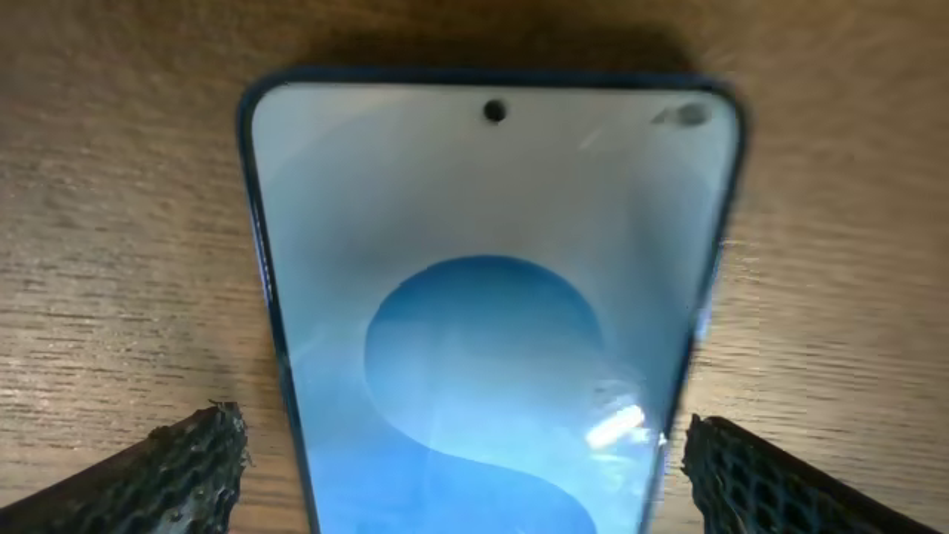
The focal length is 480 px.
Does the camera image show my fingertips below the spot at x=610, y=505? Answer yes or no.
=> no
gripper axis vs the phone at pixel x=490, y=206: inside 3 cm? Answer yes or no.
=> no
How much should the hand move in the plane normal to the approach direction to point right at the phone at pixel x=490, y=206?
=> right by 0.3 cm and up by 4.6 cm
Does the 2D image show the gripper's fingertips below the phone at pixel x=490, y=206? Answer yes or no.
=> yes
